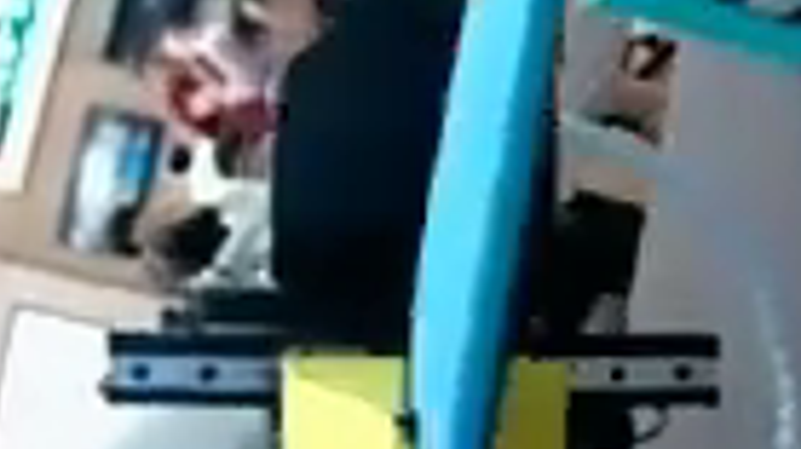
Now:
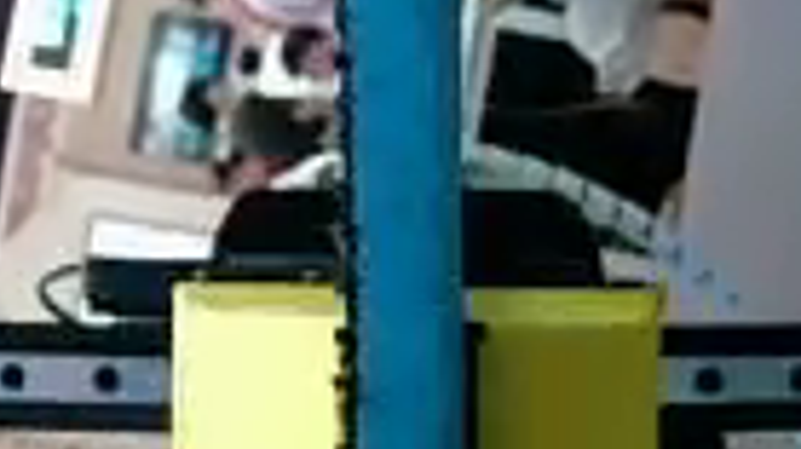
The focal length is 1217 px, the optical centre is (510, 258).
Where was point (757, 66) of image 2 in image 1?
[713, 172]
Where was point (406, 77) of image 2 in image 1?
moved
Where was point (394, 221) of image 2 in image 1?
moved
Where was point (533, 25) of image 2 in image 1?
hidden
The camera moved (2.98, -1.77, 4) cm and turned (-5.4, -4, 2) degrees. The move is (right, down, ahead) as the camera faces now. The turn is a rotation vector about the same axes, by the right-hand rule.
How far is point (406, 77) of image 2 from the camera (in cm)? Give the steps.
In image 1: it moved, so can't triangulate
Estimated depth: about 7.5 cm
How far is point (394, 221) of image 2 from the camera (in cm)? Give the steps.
In image 1: it moved, so can't triangulate
Estimated depth: about 7.6 cm
